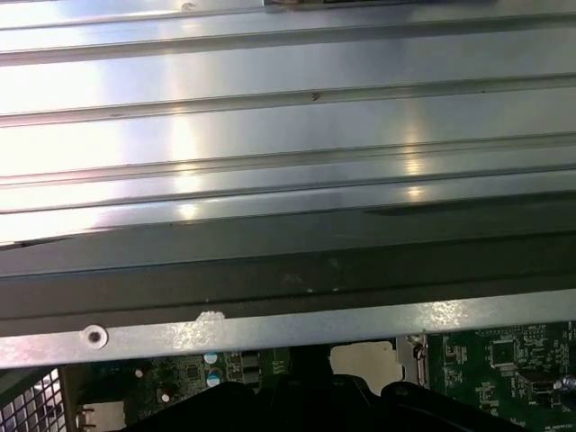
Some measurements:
If you stretched a string from the point at x=51, y=211 straight to the point at x=559, y=310, how long would it be?
26.9cm
I'd like to know the distance between the point at x=452, y=22 and the point at x=249, y=39.
13.2cm
Find the distance between the point at x=259, y=157 and the camera.
23.9cm
The point at x=249, y=39: less than 13cm from camera? (Y/N)
N
How far is the point at x=58, y=87 located from the point at x=307, y=35?
16.3cm
The point at x=51, y=211 is how far from the camera?
23.6cm
what is distance of the point at x=452, y=22 to the camera
23.0cm
